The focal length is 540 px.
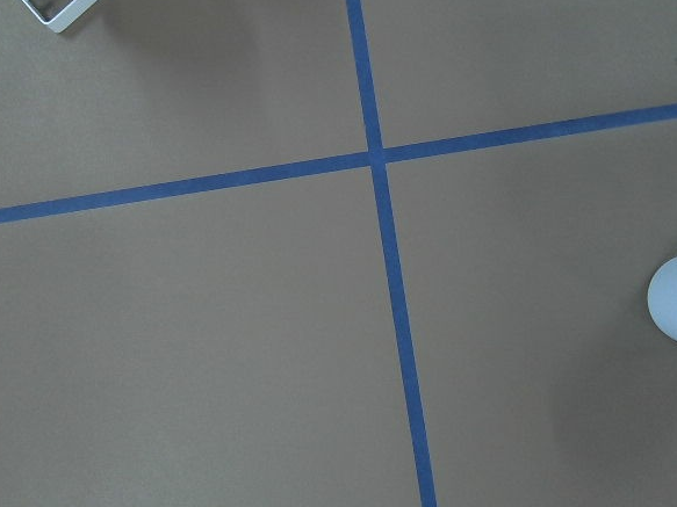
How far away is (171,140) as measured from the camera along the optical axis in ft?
1.211

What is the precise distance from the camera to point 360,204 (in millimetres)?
364

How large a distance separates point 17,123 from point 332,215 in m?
0.227

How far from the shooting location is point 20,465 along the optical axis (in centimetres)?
36.9

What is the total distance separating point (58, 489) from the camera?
0.368 metres

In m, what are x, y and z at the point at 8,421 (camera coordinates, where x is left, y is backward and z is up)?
(0.228, -0.370, -0.116)

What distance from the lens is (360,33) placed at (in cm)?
36.5

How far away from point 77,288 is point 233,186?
0.422ft

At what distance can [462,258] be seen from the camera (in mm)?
361

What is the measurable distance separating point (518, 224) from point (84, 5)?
0.329m

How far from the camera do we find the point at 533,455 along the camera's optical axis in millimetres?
357

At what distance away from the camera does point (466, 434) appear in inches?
14.13

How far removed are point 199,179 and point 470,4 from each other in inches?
8.55

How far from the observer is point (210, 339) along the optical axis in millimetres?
366

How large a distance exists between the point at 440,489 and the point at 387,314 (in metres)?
0.121

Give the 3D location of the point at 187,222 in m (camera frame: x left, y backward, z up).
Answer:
(0.103, -0.368, 0.021)

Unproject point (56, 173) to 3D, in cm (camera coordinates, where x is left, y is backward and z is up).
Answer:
(19.4, -37.2, 5.5)

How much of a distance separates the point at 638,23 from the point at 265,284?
0.995 feet
